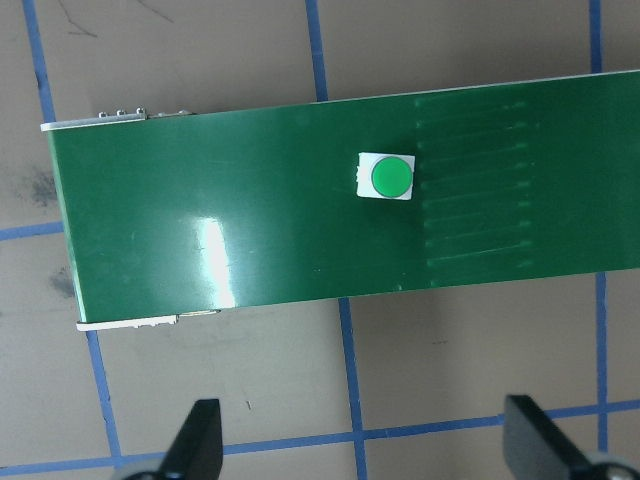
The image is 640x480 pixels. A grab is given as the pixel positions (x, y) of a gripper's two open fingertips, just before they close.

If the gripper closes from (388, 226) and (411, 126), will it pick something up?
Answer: Yes

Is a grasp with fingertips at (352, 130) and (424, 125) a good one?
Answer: No

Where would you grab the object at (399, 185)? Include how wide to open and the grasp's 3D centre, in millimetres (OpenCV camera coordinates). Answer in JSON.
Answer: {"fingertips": [[355, 175], [425, 178]], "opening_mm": 54, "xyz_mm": [49, -46, 351]}

